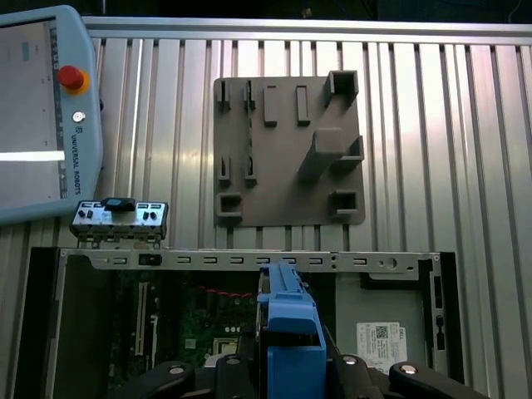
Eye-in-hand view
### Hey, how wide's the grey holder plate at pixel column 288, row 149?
approx. 20 centimeters

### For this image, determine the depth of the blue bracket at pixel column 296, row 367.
approx. 11 centimeters

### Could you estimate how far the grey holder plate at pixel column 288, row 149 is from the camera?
approx. 46 centimeters

